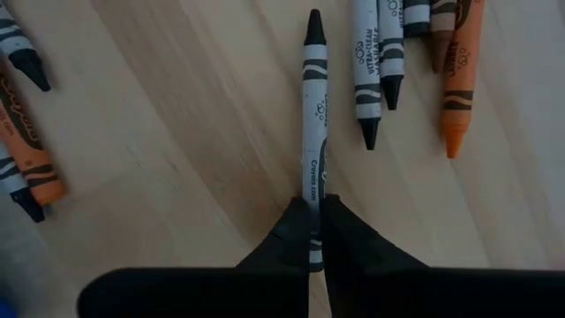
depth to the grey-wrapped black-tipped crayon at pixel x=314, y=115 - 93 mm
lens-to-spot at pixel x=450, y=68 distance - 93 mm
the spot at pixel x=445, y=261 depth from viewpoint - 108 mm
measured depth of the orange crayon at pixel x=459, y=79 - 92 mm
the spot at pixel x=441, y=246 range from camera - 106 mm
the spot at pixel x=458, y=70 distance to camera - 91 mm
